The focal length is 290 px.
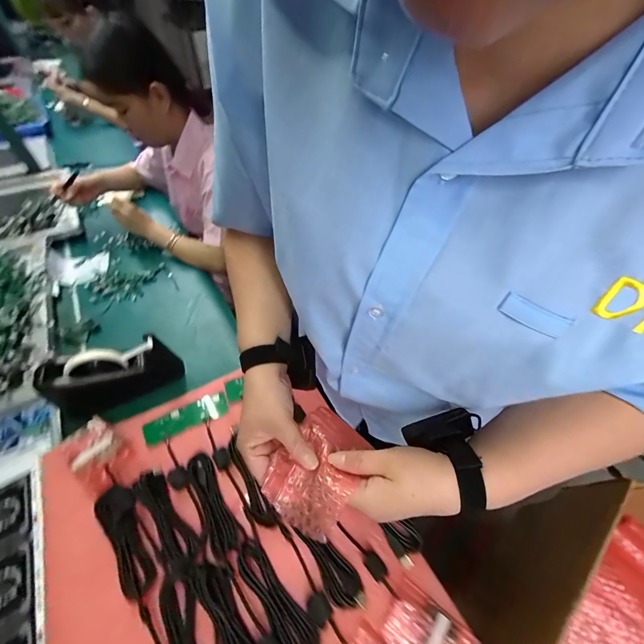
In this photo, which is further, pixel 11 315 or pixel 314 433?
pixel 11 315

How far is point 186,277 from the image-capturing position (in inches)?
31.04

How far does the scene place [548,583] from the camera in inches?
15.77

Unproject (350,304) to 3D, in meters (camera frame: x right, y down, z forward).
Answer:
(0.021, -0.013, 0.218)

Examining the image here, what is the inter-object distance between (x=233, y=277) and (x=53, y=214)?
0.889m

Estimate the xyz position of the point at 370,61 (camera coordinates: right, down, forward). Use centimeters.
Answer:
(2.3, -12.6, 14.1)

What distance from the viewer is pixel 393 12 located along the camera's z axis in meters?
0.131

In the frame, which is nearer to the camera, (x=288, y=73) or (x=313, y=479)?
(x=288, y=73)

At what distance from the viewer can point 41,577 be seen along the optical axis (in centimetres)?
38.1

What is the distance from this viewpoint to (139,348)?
0.518 meters

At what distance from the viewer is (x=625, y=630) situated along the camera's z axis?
1.378 ft

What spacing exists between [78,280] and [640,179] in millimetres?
964

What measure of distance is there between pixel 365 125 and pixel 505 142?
72 millimetres

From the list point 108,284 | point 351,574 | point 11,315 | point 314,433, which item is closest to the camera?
point 314,433

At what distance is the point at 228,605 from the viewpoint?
370 mm

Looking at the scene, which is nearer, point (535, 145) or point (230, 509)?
point (535, 145)

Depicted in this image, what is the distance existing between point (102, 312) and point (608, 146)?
33.58 inches

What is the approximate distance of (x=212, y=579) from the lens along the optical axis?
38.4cm

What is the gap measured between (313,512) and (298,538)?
19.6 centimetres

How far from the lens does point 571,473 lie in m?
0.255

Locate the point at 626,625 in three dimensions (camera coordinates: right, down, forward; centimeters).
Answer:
(44.1, 43.8, 42.2)

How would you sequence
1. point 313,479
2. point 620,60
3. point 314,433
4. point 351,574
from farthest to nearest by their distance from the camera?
point 351,574, point 314,433, point 313,479, point 620,60

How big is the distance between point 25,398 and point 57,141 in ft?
4.485
